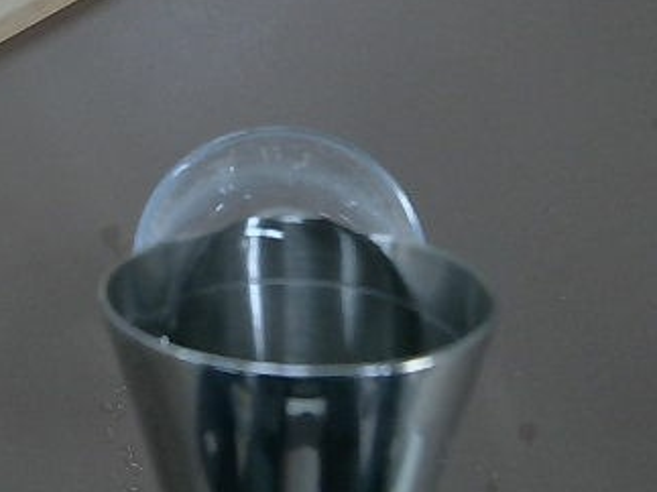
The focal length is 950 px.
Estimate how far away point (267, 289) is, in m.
0.243
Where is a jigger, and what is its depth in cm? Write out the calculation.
Pixel: (300, 344)
Endpoints: (102, 305), (449, 433)
Size in pixels = sqrt((449 - 102)^2 + (433 - 305)^2) = 370 px
Physical size: about 8.4 cm
Depth = focal length * physical size / size in pixels = 950 * 8.4 / 370 = 21.6 cm
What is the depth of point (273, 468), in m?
0.201
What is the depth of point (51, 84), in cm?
43.8
